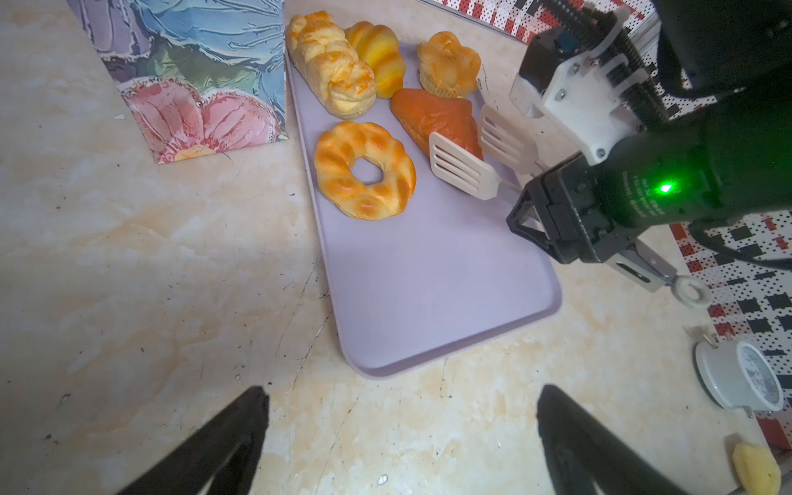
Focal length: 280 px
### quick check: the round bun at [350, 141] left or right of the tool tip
Relative to the gripper, the round bun at [350, 141] is on the left.

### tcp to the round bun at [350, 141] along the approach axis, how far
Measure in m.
The approach depth from the fingertips to the round bun at [350, 141] is about 0.231 meters.

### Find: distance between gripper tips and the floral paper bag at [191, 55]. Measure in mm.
The floral paper bag at [191, 55] lies roughly 226 millimeters from the fingertips.

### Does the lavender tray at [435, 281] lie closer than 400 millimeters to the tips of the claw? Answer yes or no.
yes

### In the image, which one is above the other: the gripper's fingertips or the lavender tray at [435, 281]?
In the image, the lavender tray at [435, 281] is above the gripper's fingertips.

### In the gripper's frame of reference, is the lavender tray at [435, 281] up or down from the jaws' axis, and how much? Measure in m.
The gripper's vertical error to the lavender tray at [435, 281], expressed in its own frame, is 0.072 meters down.

